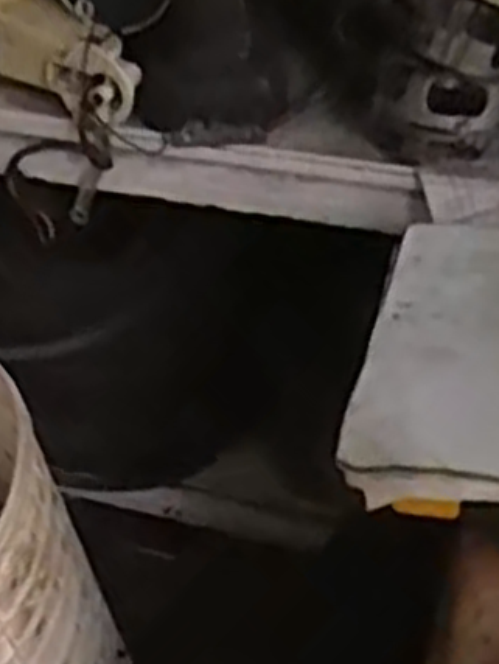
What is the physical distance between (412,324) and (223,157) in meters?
0.25

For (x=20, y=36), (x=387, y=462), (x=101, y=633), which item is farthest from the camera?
(x=20, y=36)

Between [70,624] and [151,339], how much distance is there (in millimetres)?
377

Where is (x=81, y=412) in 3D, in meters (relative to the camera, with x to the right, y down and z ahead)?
(-0.148, 0.071, 1.021)

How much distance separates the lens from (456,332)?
65.3cm

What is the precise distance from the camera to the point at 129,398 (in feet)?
3.36

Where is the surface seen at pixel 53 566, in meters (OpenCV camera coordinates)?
(-0.108, 0.129, 0.636)

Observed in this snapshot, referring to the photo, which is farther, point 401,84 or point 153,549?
point 153,549

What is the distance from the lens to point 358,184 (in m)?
0.82

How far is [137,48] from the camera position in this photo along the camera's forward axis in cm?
86.8

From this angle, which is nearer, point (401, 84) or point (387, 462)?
point (387, 462)

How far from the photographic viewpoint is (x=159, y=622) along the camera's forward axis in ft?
3.59

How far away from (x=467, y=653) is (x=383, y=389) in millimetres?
140

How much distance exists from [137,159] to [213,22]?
4.41 inches

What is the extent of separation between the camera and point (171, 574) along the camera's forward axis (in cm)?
110.2

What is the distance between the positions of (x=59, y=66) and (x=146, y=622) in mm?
532

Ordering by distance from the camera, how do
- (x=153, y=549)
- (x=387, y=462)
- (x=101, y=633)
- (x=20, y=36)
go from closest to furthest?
(x=387, y=462) → (x=101, y=633) → (x=20, y=36) → (x=153, y=549)

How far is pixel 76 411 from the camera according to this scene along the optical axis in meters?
1.02

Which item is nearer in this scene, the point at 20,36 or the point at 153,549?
the point at 20,36

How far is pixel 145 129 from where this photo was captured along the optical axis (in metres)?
0.86

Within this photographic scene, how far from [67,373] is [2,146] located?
8.13 inches

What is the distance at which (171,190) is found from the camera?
87.6cm

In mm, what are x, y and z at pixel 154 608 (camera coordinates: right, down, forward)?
(-90, 263, 1101)
